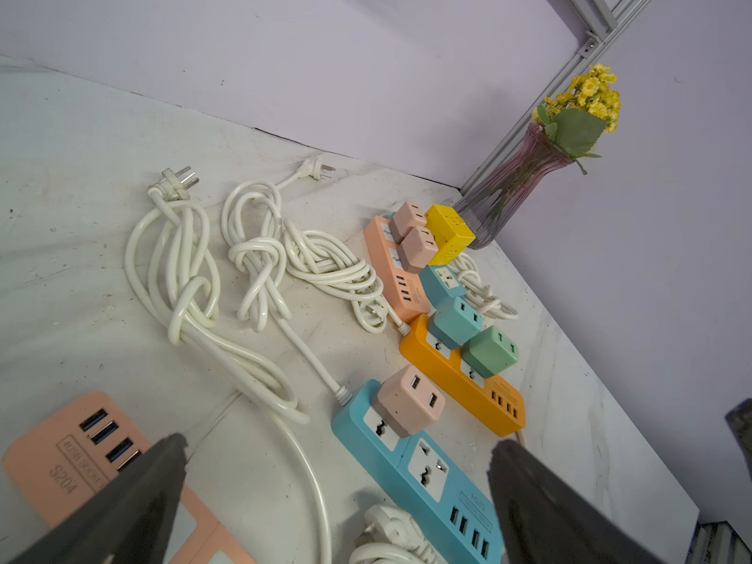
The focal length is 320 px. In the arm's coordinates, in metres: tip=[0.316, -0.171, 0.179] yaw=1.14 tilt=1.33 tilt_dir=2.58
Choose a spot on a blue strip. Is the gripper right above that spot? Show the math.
Blue strip: pixel (415, 468)
Where the gripper would land: (228, 544)
Gap right in the image: about 0.138 m
Gap up in the image: about 0.057 m
Image right, in the arm's axes = (cos(yaw), sin(yaw)) = (cos(1.14), sin(1.14)) = (0.418, 0.909)
Image up, in the arm's axes = (-sin(yaw), cos(yaw)) = (-0.909, 0.418)
Move = gap right * image right + gap up * image up = 0.138 * (0.418, 0.909) + 0.057 * (-0.909, 0.418) = (0.006, 0.149) m
Target = tip + move = (0.316, -0.171) + (0.006, 0.149) = (0.322, -0.022) m
Distance to move = sqrt(0.006^2 + 0.149^2) = 0.149 m
Lined up (within 0.02 m)? 0.149 >= 0.02, so no
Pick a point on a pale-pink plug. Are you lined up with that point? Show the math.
Pale-pink plug: pixel (408, 401)
Where the gripper would land: (228, 544)
Gap right in the image: about 0.113 m
Gap up in the image: about 0.090 m
Image right, in the arm's axes = (cos(yaw), sin(yaw)) = (cos(1.14), sin(1.14)) = (0.418, 0.909)
Image up, in the arm's axes = (-sin(yaw), cos(yaw)) = (-0.909, 0.418)
Move = gap right * image right + gap up * image up = 0.113 * (0.418, 0.909) + 0.090 * (-0.909, 0.418) = (-0.035, 0.140) m
Target = tip + move = (0.316, -0.171) + (-0.035, 0.140) = (0.281, -0.031) m
Distance to move = sqrt((-0.035)^2 + 0.140^2) = 0.144 m
Lined up (within 0.02 m)? 0.144 >= 0.02, so no
